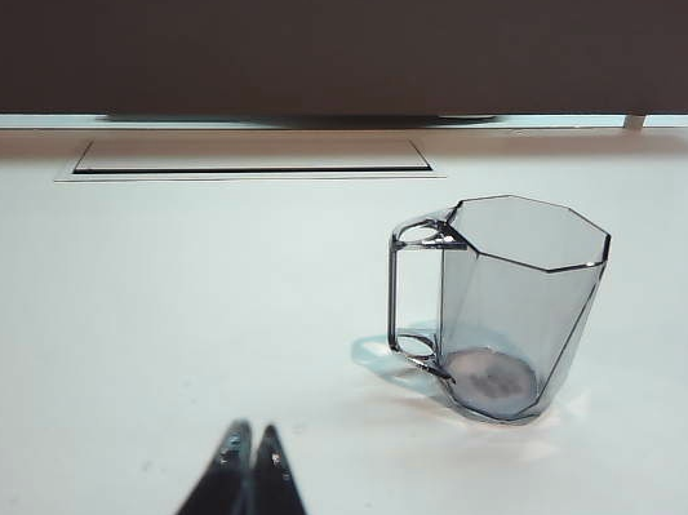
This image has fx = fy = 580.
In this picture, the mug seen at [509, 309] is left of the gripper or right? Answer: right
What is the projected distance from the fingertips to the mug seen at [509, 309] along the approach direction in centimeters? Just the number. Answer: 15.8
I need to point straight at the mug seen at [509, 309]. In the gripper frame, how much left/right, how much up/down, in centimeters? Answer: 10.1 to the right / 9.6 down
